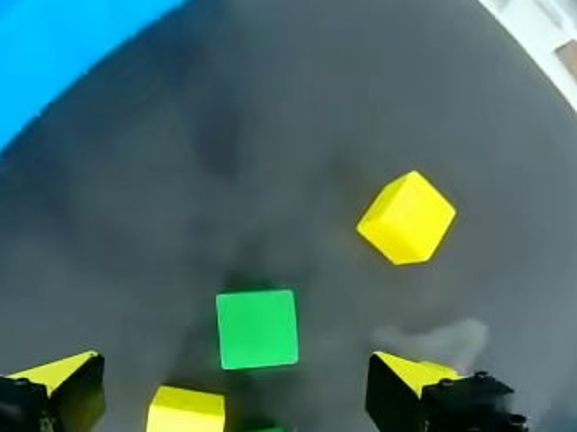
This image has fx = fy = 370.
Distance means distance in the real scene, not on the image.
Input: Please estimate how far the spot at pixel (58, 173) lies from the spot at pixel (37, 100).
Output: roughly 4.2 centimetres
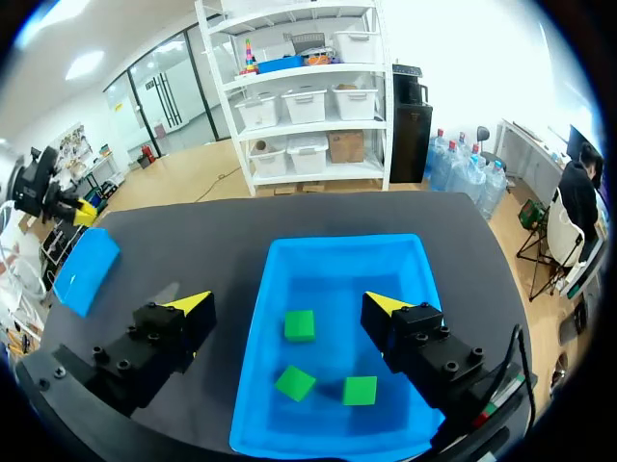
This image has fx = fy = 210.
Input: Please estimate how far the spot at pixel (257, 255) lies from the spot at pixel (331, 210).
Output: roughly 15.0 centimetres
